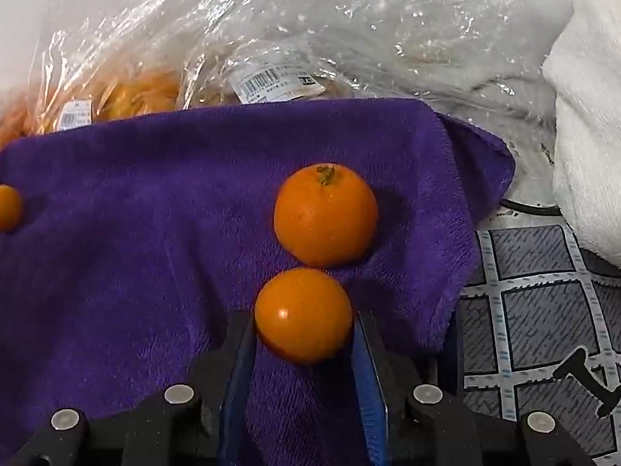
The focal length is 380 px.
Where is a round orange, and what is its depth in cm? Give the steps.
Location: (324, 204)
Edges: (274, 215), (377, 215)
Apparent size = 377 - 274 = 103 px
Actual size ≈ 4.2 cm
Depth = focal length * actual size / apparent size = 380 * 4.2 / 103 = 15.5 cm
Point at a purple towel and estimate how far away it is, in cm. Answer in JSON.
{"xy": [146, 232], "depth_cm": 19.4}
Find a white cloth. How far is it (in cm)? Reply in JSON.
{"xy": [612, 165], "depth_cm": 12.1}
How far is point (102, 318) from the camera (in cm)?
16.0
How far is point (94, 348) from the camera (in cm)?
14.9
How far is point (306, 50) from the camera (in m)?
0.221
